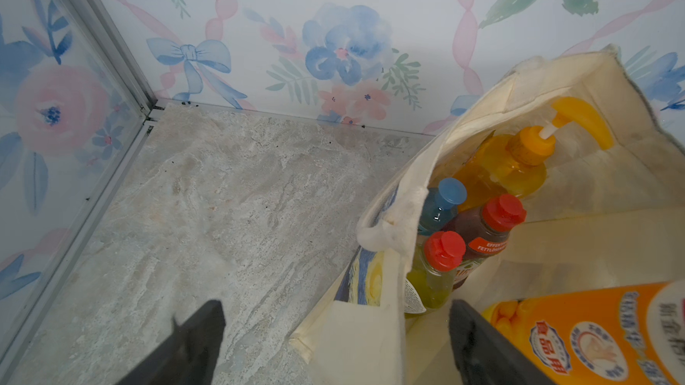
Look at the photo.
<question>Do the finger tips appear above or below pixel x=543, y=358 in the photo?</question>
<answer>Above</answer>
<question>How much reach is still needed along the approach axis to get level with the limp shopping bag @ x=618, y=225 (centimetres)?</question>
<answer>14.4cm</answer>
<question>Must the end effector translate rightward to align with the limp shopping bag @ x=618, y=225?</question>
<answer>Yes</answer>
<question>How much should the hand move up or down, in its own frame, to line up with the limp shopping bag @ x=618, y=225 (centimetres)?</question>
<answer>8.2cm down</answer>
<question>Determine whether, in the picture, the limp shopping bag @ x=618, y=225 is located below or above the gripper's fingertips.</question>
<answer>Above</answer>
